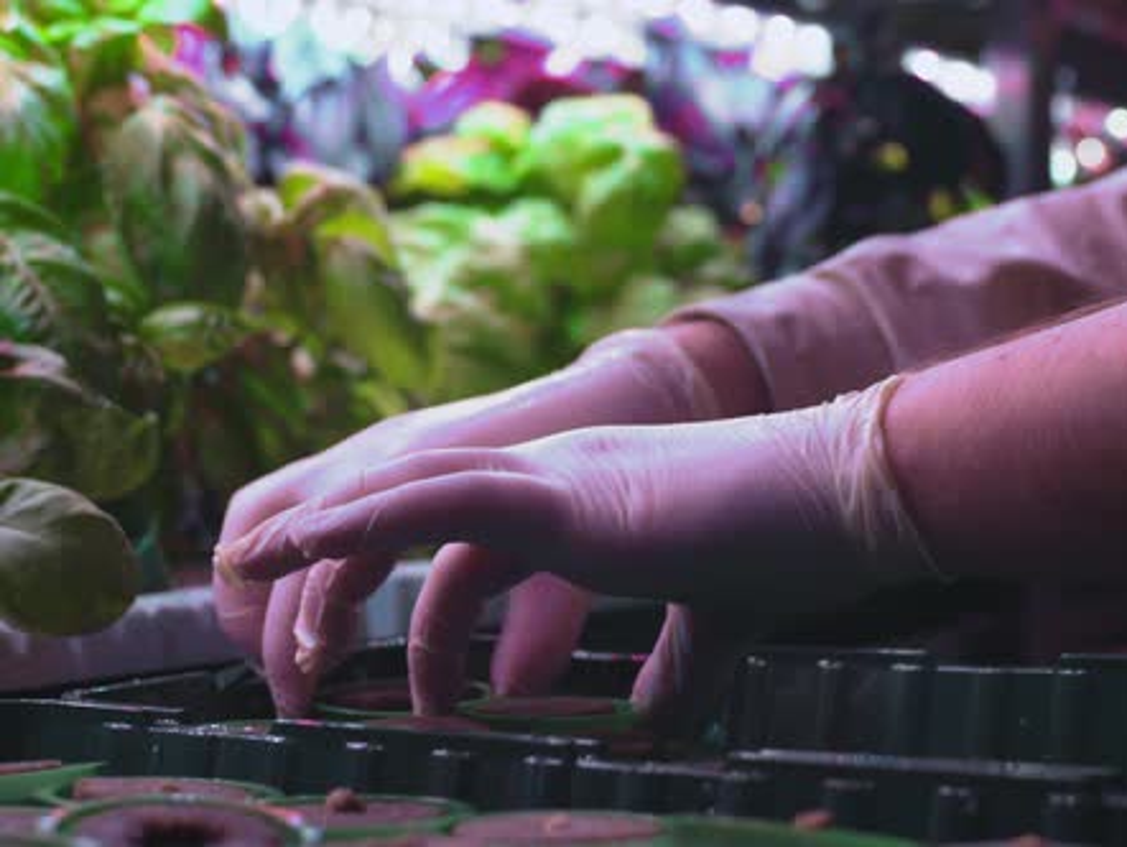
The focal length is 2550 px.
### Please tell me the depth of the white latex glove near (625, 534) as seen from the camera. In cm, please.
78.2 centimeters

### What's the white latex glove near (625, 534)'s width (cm)?
8.7 centimeters

